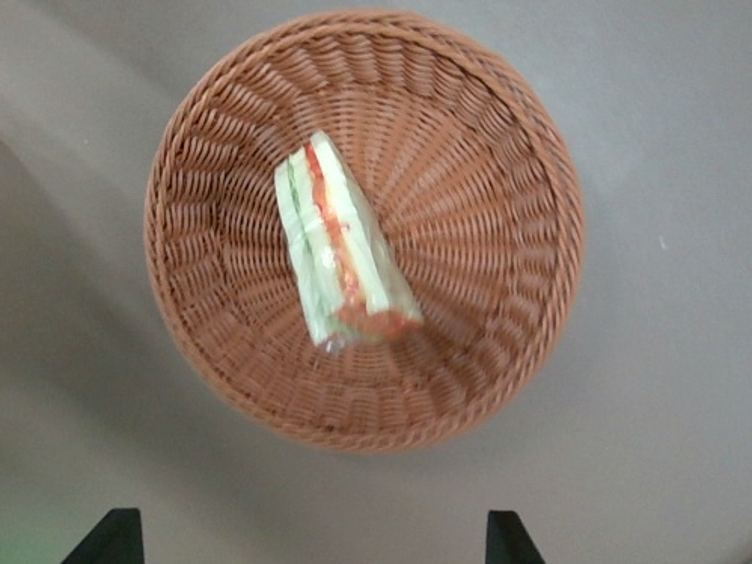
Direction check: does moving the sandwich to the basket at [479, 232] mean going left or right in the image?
Right
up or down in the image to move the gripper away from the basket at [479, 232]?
Down
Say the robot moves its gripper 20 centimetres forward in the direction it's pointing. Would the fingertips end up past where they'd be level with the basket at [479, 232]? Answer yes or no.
No
